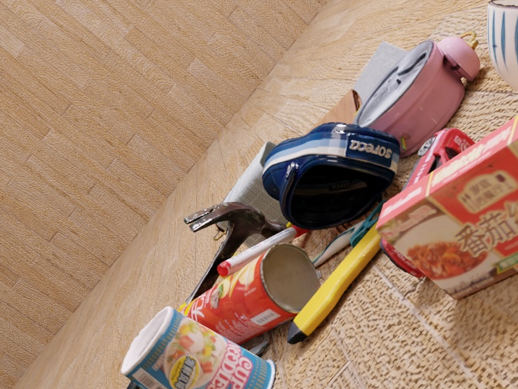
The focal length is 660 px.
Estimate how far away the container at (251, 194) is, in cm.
87.9
